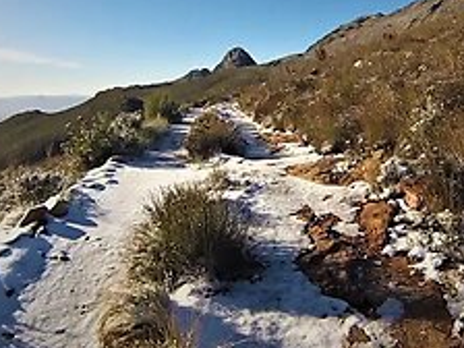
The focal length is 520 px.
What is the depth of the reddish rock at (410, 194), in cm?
527.3
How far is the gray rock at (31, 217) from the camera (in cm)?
547.5
